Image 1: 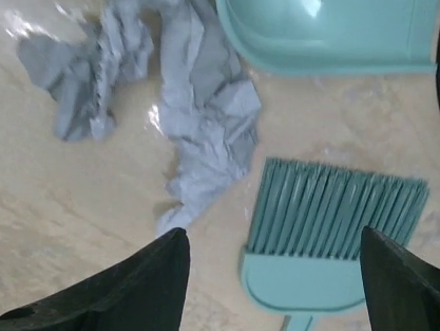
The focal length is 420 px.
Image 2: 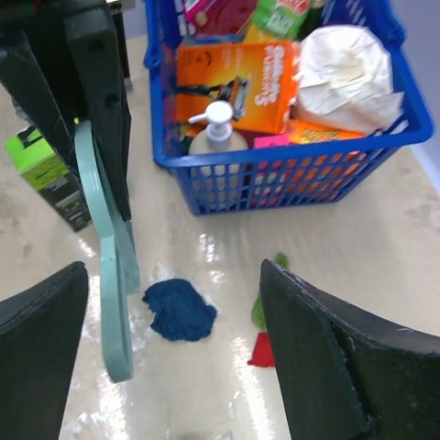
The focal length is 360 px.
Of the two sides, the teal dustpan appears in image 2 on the left.
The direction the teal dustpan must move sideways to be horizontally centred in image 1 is left.
